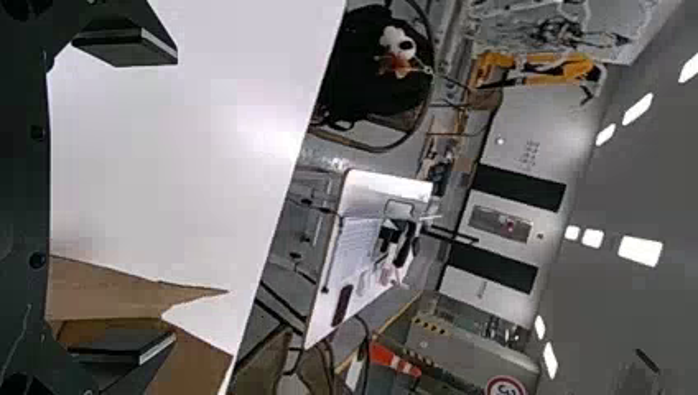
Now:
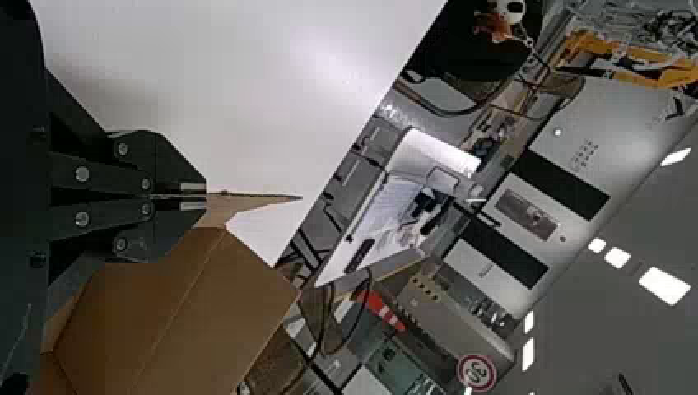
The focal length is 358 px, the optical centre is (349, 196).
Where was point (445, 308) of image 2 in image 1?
[456, 340]
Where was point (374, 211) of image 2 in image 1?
[341, 256]
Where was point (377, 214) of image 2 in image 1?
[346, 258]
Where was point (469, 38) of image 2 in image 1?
[378, 79]
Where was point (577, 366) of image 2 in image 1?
[597, 355]
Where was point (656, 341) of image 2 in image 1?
[654, 305]
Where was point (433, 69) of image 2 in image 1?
[357, 114]
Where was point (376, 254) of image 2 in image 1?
[359, 299]
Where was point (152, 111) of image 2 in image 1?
[76, 202]
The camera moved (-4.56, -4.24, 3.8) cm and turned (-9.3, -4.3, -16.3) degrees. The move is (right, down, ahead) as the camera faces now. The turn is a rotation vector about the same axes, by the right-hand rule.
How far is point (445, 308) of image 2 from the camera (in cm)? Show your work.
In image 1: (456, 340)
Lens distortion: small
Without the rotation = (456, 340) rotated by (9.3, 4.3, 16.3) degrees = (443, 306)
Disparity in x = 443 - 445 = -2 px, too small to triangulate
Estimated depth ≈ 757.8 cm
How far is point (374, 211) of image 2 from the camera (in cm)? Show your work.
In image 1: (341, 256)
Lens distortion: small
Without the rotation = (341, 256) rotated by (9.3, 4.3, 16.3) degrees = (359, 197)
Disparity in x = 359 - 374 = -15 px
Pixels from centre = 359 - 349 = 10 px
Depth = (focal length · move right - pixels from centre · move ahead) / disparity = (358 · (-4.56) - 10 · 3.8) / (-15) = (-1632.48 - 38) / (-15) = -1670.48 / (-15) = 111.4 cm
